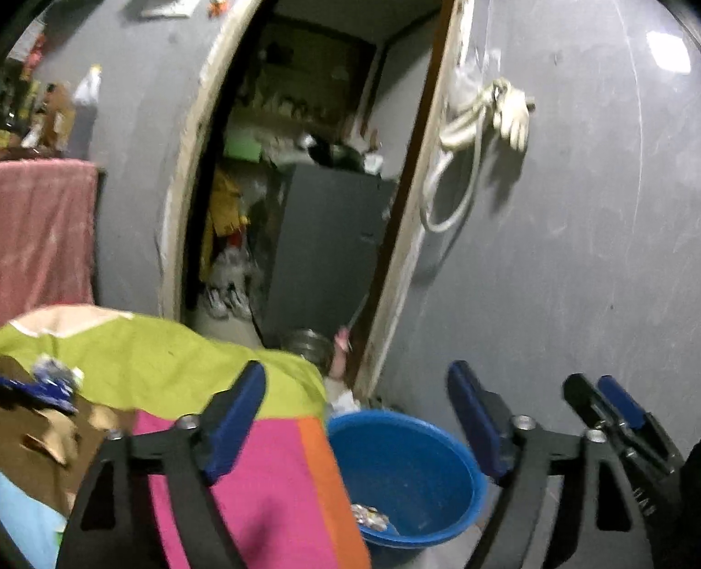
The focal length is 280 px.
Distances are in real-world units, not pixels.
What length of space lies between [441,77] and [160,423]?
1129 millimetres

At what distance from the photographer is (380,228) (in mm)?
1261

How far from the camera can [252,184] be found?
5.540 ft

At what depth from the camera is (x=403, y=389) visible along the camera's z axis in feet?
3.304

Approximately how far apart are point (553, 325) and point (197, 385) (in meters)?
0.689

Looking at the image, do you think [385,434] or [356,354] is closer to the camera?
[385,434]

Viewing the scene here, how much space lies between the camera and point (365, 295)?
1.334 meters

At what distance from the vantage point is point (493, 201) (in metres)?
0.723

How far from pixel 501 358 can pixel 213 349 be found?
26.21 inches

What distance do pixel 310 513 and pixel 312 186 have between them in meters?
1.066

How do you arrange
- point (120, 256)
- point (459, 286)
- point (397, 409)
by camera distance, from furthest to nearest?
point (397, 409)
point (459, 286)
point (120, 256)

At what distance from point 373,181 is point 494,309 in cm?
76.1

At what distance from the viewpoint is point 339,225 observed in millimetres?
1171

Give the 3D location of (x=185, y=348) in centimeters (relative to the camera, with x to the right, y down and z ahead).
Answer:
(-22.1, 8.5, 32.4)

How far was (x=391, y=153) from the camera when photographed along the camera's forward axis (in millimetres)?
1373

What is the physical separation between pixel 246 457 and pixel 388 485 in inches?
15.38

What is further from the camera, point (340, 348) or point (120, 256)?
point (340, 348)

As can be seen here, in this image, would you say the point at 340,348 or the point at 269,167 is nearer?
the point at 340,348

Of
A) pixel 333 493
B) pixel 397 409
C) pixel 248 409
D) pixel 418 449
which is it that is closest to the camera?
pixel 248 409

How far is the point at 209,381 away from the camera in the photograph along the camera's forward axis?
279 mm

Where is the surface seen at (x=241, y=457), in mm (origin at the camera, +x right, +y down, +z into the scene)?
(-97, 152, 199)

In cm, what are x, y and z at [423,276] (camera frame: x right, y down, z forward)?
(24.7, -2.7, 93.7)

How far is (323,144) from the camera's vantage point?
1.244 m
